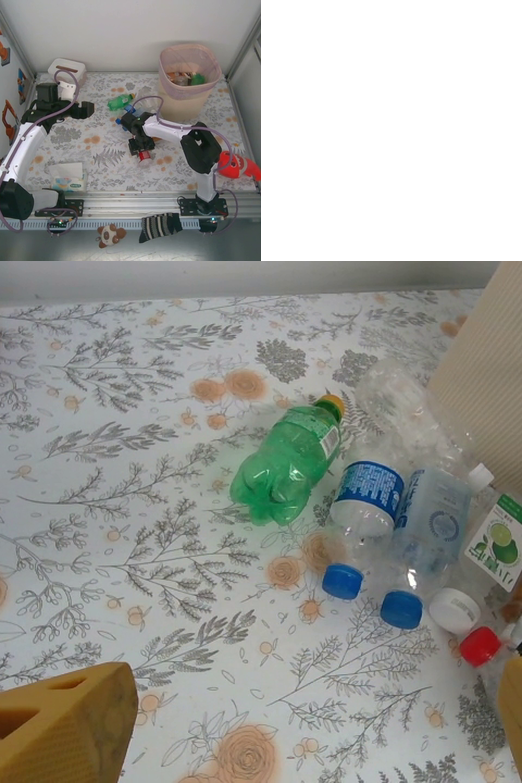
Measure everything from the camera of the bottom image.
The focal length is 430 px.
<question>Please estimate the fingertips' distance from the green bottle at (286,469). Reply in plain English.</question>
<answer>Distance from the fingertips to the green bottle at (286,469): 248 mm.</answer>
